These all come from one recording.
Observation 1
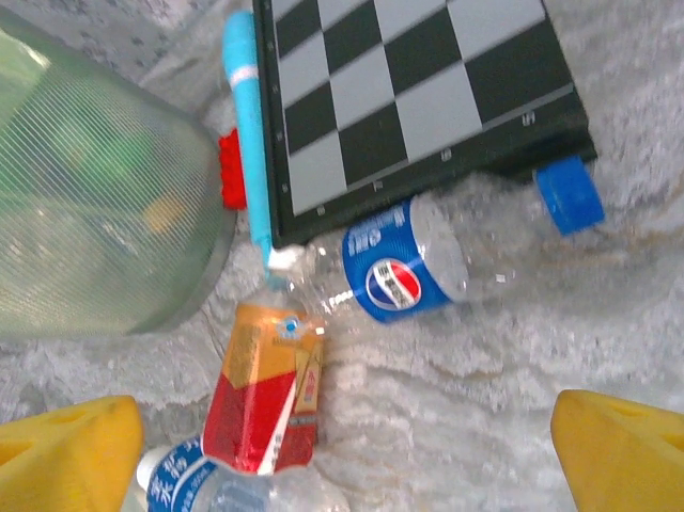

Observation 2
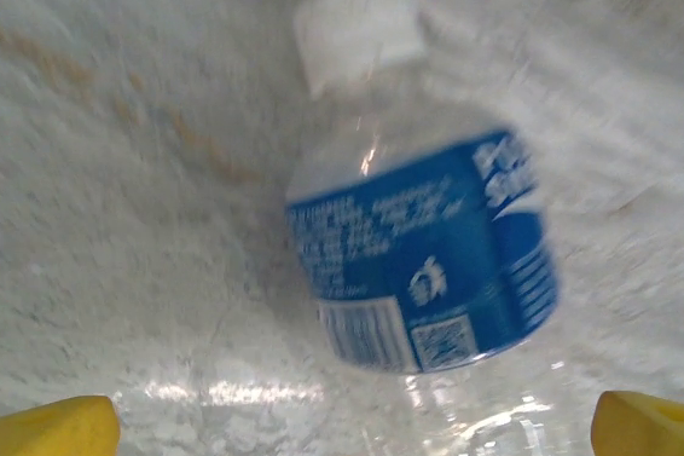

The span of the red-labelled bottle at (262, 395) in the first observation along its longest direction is 89 mm.
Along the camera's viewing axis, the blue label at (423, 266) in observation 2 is 97 mm out.
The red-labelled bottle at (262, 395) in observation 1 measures 59 mm across.
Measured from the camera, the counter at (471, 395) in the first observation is 217 mm away.
